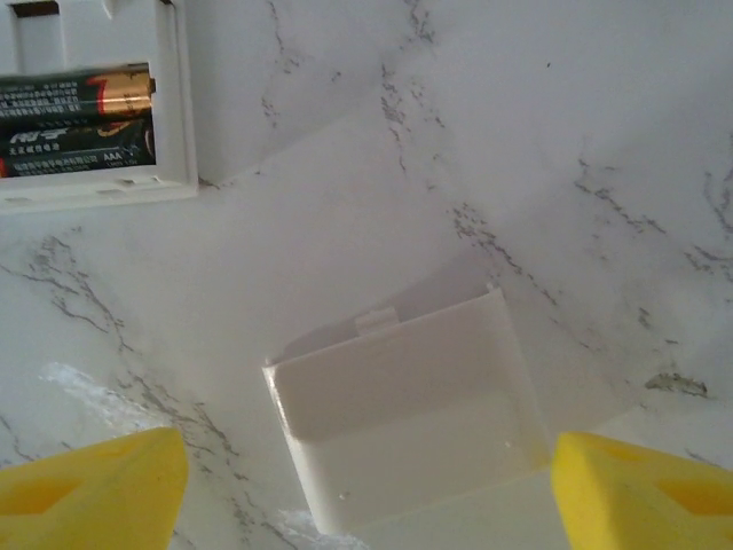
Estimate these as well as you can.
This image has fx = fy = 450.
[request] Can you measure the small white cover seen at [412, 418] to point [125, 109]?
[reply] Roughly 8.9 centimeters in a straight line.
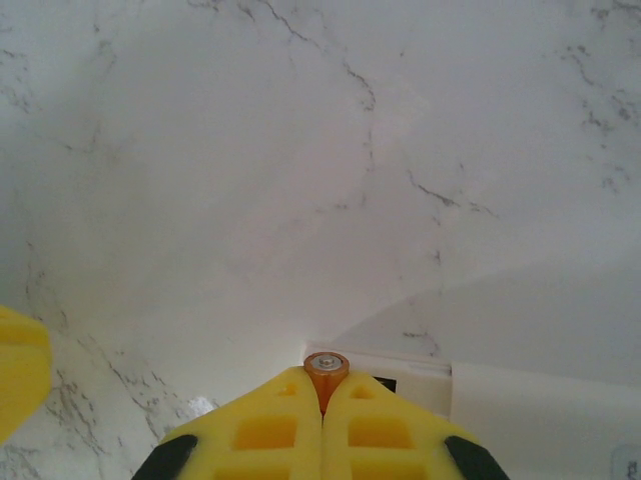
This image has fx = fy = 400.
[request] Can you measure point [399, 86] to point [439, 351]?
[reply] Roughly 7.9 centimeters in a straight line.
